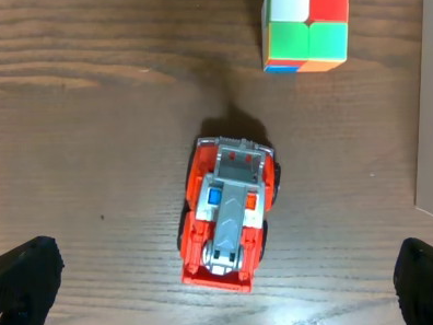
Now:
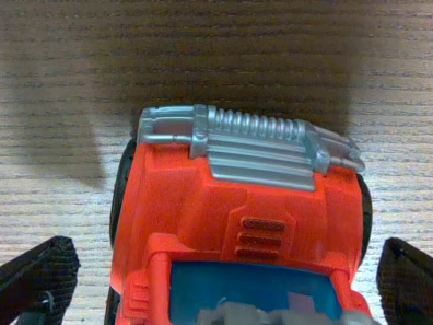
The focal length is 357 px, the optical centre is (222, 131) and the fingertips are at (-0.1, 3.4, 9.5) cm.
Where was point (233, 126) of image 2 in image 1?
[226, 140]
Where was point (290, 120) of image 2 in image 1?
[241, 139]
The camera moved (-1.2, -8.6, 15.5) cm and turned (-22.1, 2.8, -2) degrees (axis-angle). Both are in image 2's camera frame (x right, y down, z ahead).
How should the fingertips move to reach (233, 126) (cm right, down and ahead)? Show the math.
Match in image 1: (226, 140)
Lens distortion: small
Without the rotation = (226, 140) rotated by (22.1, -2.8, 2) degrees = (210, -4)
Disparity in y = -4 - 126 = -130 px
Pixels from centre = -4 - 131 = -135 px
Depth = (focal length * move down - pixels from centre * move ahead) / disparity = (357 * (-8.6) - (-135) * 15.5) / (-130) = (-3070.2 - (-2092.5)) / (-130) = -977.7 / (-130) = 7.5 cm
Right of the camera = (x - centre x) * depth / focal length = (233 - 222) * 7.5 / 357 = 0.2 cm
Down from the camera = (y - centre y) * depth / focal length = (126 - 131) * 7.5 / 357 = -0.1 cm
From the fingertips = (right, down, depth) - fingertips = (0.2, -0.1, 7.5) - (-0.1, 3.4, 9.5) = (0.3, -3.5, -2.0) cm
Between the fingers? no
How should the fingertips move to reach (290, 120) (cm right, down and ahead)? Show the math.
Match in image 1: (241, 139)
Lens distortion: small
Without the rotation = (241, 139) rotated by (22.1, -2.8, 2) degrees = (226, -4)
Disparity in y = -4 - 120 = -124 px
Pixels from centre = -4 - 131 = -135 px
Depth = (focal length * move down - pixels from centre * move ahead) / disparity = (357 * (-8.6) - (-135) * 15.5) / (-124) = (-3070.2 - (-2092.5)) / (-124) = -977.7 / (-124) = 7.9 cm
Right of the camera = (x - centre x) * depth / focal length = (290 - 222) * 7.9 / 357 = 1.5 cm
Down from the camera = (y - centre y) * depth / focal length = (120 - 131) * 7.9 / 357 = -0.2 cm
From the fingertips = (right, down, depth) - fingertips = (1.5, -0.2, 7.9) - (-0.1, 3.4, 9.5) = (1.6, -3.6, -1.6) cm
Between the fingers? no
